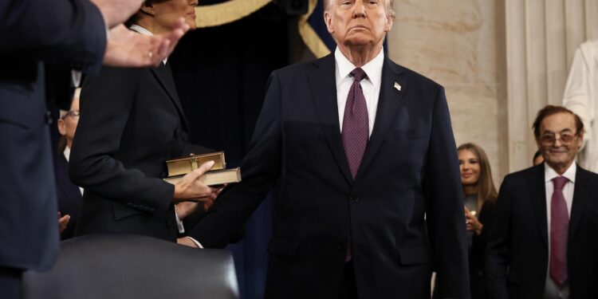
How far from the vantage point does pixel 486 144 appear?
7.07 meters

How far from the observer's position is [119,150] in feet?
8.98

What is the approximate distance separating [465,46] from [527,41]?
45cm

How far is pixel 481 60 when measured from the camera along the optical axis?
714cm

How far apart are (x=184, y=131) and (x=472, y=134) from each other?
443cm

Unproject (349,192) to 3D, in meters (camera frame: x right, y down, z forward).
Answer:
(0.16, 0.13, 3.05)

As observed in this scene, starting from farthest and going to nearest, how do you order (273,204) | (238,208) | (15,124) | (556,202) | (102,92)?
1. (273,204)
2. (556,202)
3. (238,208)
4. (102,92)
5. (15,124)

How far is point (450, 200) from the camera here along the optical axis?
10.2 feet

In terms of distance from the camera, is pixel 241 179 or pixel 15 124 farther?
pixel 241 179

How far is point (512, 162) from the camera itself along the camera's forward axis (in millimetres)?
6898

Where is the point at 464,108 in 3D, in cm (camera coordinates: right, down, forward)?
(120, -29, 706)

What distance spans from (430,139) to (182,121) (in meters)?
0.81

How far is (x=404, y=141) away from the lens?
3.09 m

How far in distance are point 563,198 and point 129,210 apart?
9.99ft

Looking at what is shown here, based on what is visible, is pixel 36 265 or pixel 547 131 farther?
pixel 547 131

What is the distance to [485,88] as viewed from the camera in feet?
23.4

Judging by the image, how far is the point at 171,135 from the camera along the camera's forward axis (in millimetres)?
2787

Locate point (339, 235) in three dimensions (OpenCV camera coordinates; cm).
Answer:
(13, 27, 303)

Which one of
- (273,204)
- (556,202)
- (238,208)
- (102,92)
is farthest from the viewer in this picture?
(273,204)

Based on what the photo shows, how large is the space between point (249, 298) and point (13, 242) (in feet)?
17.2

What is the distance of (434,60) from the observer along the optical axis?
23.1 ft

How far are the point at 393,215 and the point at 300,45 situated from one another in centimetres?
392
